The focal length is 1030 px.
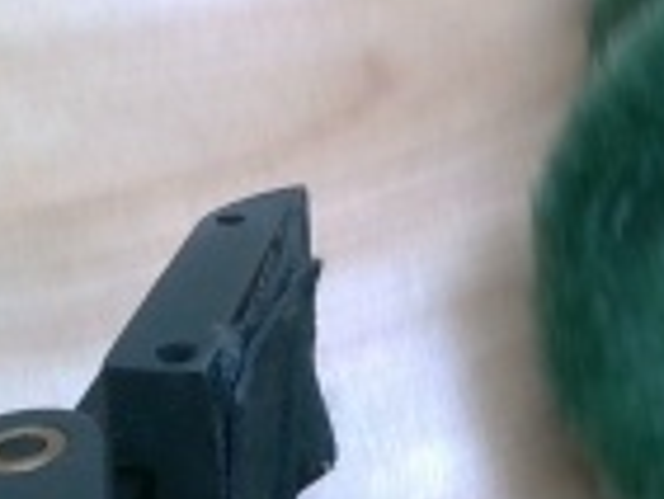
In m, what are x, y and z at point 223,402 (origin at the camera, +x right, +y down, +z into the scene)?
(-0.007, 0.011, 0.074)

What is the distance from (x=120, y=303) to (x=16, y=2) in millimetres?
50

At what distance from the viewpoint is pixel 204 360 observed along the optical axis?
0.238 ft

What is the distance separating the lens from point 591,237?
0.449 ft

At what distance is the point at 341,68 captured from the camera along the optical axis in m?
0.156

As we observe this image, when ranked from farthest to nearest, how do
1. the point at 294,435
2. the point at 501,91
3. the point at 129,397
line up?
the point at 501,91
the point at 294,435
the point at 129,397

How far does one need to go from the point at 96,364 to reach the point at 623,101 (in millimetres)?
76

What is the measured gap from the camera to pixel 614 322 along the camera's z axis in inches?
5.33

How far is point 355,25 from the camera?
16.0 centimetres

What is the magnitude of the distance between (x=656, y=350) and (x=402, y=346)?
1.33 inches

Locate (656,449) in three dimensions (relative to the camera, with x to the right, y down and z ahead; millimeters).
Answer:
(42, 26, 127)

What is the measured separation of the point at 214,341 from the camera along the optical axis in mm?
75

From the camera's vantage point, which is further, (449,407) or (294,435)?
(449,407)

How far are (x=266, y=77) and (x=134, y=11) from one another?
2.2 centimetres

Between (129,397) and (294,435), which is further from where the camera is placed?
(294,435)

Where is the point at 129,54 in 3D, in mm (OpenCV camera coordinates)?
(-29, -28, 152)

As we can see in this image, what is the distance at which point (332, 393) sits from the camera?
0.132 meters

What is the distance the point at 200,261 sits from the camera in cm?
9.0

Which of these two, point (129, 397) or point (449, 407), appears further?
point (449, 407)

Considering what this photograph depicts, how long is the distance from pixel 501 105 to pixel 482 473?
5.9cm

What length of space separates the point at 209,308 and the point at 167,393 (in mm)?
10

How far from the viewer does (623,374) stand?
5.18 inches

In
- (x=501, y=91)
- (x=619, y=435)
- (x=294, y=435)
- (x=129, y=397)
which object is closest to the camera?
(x=129, y=397)
